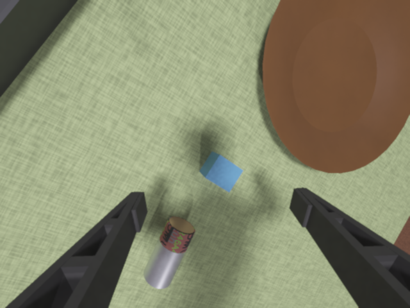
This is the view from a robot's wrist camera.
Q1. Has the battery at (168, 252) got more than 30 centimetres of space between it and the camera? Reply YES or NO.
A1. NO.

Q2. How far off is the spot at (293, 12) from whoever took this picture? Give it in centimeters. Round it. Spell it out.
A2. Fifteen centimetres.

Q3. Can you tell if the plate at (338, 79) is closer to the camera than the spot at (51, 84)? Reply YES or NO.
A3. NO.

